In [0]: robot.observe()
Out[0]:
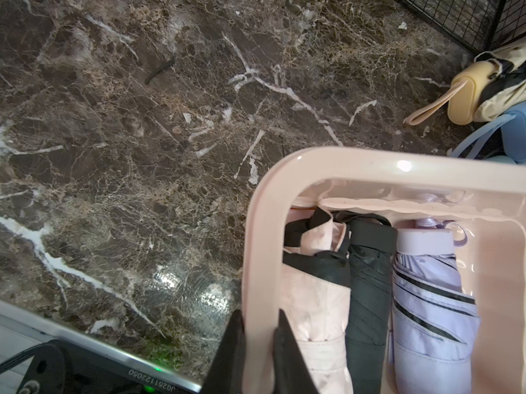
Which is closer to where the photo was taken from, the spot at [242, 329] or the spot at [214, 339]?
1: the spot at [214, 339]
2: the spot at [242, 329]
2

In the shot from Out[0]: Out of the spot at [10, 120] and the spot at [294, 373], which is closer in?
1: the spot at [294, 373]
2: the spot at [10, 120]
1

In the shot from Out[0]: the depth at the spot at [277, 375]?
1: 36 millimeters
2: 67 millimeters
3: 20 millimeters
2

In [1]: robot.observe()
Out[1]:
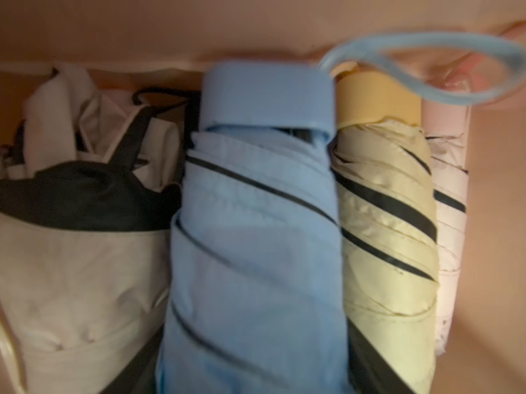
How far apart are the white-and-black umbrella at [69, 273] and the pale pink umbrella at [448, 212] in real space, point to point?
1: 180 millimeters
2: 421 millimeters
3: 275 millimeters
1

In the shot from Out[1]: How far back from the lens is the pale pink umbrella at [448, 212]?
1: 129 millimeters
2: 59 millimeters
1

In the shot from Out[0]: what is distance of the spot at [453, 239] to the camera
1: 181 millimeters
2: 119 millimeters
1

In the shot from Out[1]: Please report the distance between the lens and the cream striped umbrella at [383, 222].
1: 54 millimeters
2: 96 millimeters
2

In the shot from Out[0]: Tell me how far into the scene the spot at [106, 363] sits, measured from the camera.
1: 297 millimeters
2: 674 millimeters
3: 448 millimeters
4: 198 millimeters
4

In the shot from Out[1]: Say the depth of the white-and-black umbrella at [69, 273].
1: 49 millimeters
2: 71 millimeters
2

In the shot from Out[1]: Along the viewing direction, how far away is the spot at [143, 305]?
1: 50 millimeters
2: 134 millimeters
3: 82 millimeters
3

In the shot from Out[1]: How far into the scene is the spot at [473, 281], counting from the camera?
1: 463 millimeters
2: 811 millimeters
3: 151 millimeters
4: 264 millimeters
3

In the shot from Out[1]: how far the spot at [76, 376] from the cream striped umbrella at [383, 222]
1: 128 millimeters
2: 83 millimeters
1

